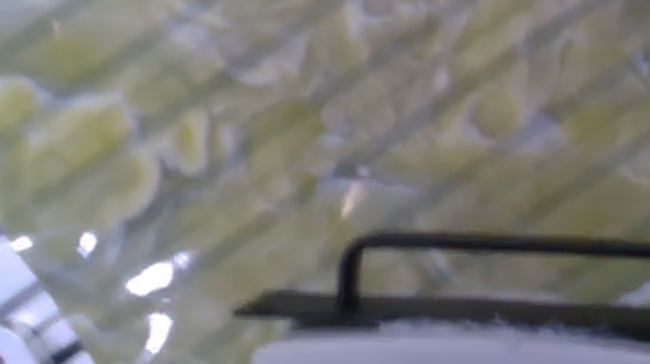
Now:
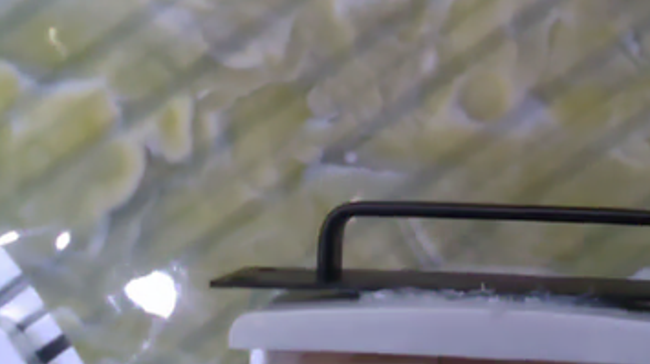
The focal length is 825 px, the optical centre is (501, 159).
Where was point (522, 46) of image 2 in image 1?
[534, 65]
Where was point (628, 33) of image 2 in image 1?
[639, 54]
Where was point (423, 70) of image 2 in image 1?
[436, 88]
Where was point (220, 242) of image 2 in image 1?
[235, 254]
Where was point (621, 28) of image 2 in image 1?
[632, 49]
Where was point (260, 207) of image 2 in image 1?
[275, 220]
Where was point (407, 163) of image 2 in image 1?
[419, 179]
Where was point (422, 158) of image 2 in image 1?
[434, 174]
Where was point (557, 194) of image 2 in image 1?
[567, 211]
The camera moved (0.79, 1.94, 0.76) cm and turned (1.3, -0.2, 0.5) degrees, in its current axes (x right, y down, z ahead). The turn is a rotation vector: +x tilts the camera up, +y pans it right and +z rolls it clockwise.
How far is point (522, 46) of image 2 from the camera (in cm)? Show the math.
Match in image 1: (534, 65)
Lens distortion: small
With the camera's turn undone = (534, 65) rotated by (-1.3, 0.2, -0.5) degrees = (536, 84)
Disparity in y = 84 − 46 = 38 px
Pixels from centre = 84 − 159 = -75 px
Depth = (focal length × move down − pixels from centre × move ahead) ÷ disparity = (825 × 1.94 − (-75) × 0.76) ÷ 38 = (1600.5 − (-57)) ÷ 38 = 1657.5 ÷ 38 = 43.6 cm
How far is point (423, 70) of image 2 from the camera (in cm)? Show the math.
Match in image 1: (436, 88)
Lens distortion: small
With the camera's turn undone = (436, 88) rotated by (-1.3, 0.2, -0.5) degrees = (438, 107)
Disparity in y = 107 − 70 = 37 px
Pixels from centre = 107 − 159 = -52 px
Depth = (focal length × move down − pixels from centre × move ahead) ÷ disparity = (825 × 1.94 − (-52) × 0.76) ÷ 37 = (1600.5 − (-39.52)) ÷ 37 = 1640.02 ÷ 37 = 44.3 cm
